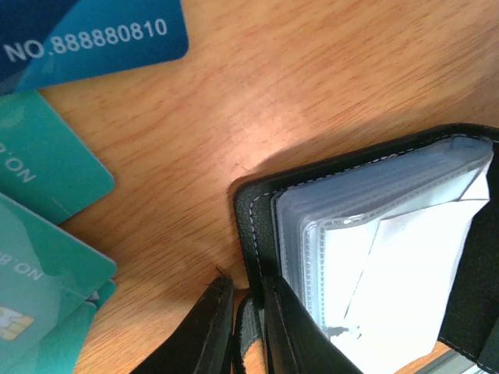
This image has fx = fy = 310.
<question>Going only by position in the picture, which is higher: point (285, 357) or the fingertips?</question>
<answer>the fingertips</answer>
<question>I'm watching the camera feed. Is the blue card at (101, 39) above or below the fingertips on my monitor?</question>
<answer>above</answer>
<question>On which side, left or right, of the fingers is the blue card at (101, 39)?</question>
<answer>left</answer>
